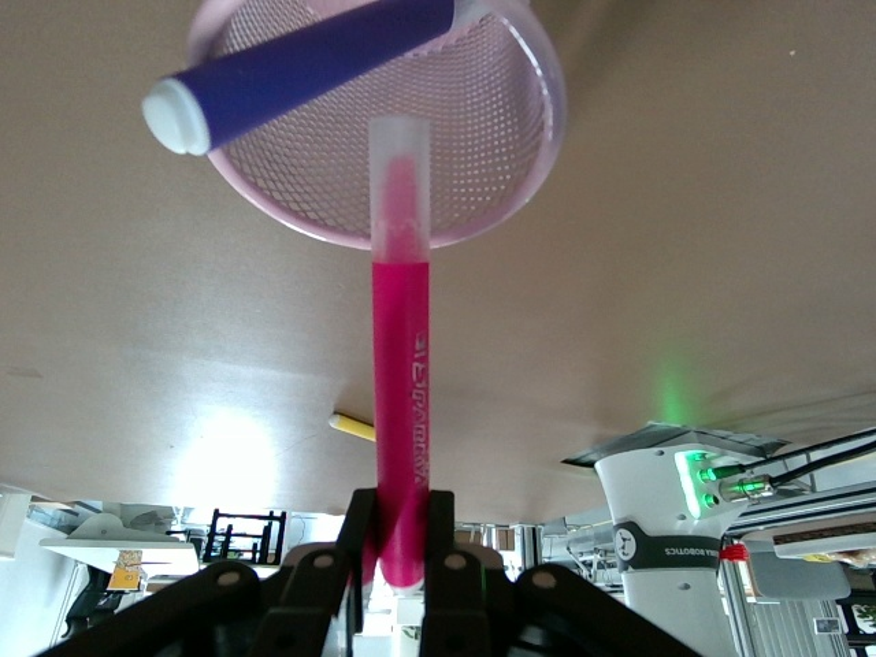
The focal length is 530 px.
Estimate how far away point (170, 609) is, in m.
0.10
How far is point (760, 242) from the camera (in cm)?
31.8
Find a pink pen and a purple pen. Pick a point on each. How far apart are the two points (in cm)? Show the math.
Pink pen: at (400, 409), depth: about 13.6 cm
Purple pen: at (296, 71), depth: about 11.6 cm
Offset in the image plane: about 8.0 cm
Depth offset = 13.6 - 11.6 = 2.0 cm
Distance = sqrt(offset in the image plane^2 + depth offset^2) = sqrt(8.0^2 + 2.0^2) = 8.2 cm
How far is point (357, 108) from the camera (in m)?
0.18
